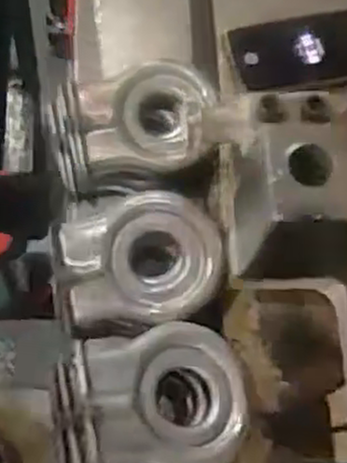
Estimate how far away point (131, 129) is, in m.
0.59
